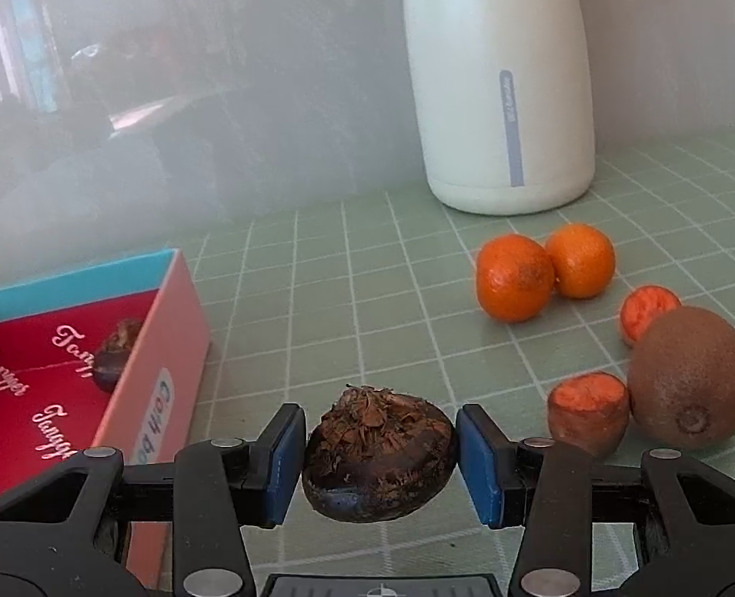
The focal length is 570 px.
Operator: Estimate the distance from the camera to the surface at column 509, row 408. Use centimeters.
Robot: 22.8
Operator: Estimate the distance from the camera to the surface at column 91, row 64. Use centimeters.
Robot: 42.3
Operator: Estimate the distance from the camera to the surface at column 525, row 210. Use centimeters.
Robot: 37.3
